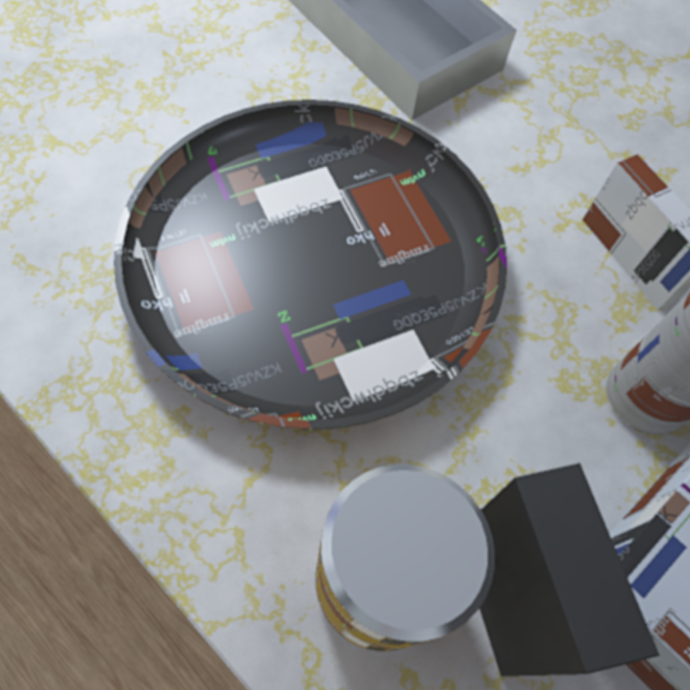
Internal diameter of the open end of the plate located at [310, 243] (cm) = 25.0 centimetres
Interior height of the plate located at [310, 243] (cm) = 2.2 centimetres
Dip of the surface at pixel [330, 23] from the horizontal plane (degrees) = 90°
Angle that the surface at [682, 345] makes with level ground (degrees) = 90°
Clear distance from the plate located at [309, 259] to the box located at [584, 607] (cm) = 7.3 centimetres
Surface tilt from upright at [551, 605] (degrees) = 0°
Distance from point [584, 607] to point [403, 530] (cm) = 7.5 centimetres
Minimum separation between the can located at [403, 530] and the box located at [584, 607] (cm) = 1.3 centimetres
